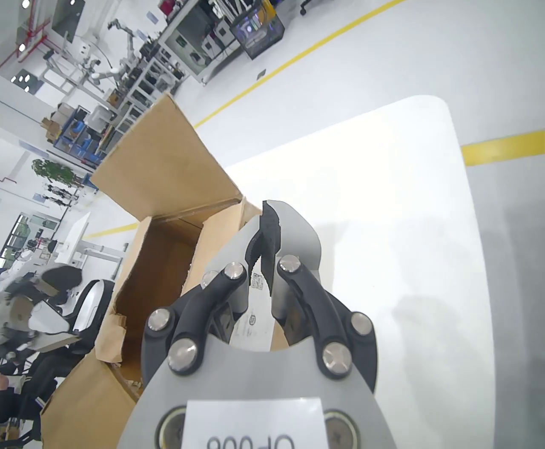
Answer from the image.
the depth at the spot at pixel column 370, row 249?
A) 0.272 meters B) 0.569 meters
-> A) 0.272 meters
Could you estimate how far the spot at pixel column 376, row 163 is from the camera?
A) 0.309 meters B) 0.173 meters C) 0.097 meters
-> A) 0.309 meters
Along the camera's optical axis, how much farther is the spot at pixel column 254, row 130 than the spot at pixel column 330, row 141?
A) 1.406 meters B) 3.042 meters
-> A) 1.406 meters
